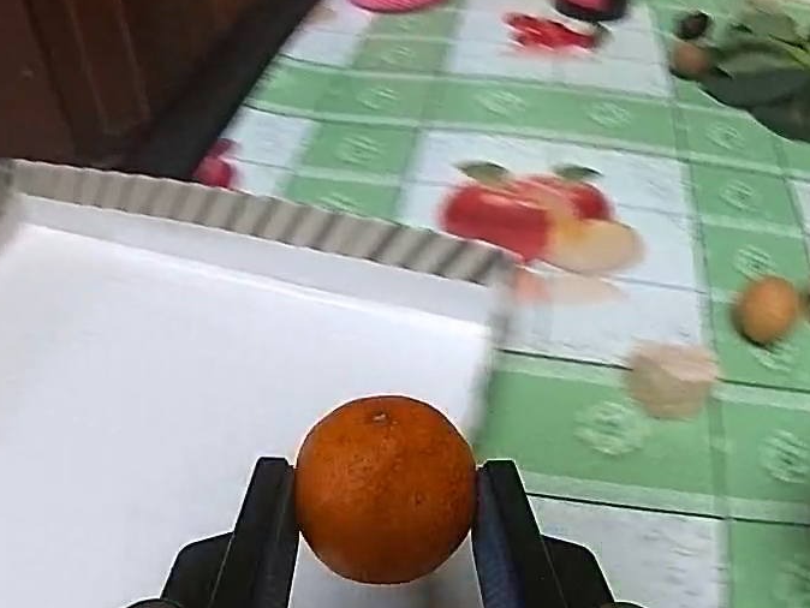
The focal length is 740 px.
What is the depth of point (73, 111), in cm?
144.1
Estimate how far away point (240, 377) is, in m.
0.26
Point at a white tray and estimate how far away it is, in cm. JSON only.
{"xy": [55, 364], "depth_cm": 26.0}
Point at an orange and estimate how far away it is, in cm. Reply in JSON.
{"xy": [387, 490], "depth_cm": 10.8}
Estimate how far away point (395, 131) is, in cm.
38.2
